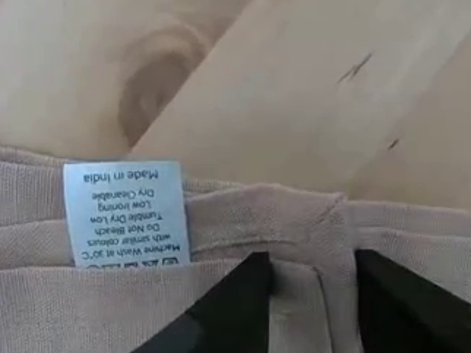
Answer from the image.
Which side, right or left, should the arm veer to avoid clipping the cloth near (16, 289)?
A. left
B. right
Answer:
B. right
Which way should the cloth near (16, 289) slide to get farther from the centre of the photo, left or right?
A. left
B. right
Answer:
A. left
Which side should I shove the napkin near (312, 264) from, left or right, so it slides out of the frame across the closer side edge?
A. left
B. right
Answer:
A. left
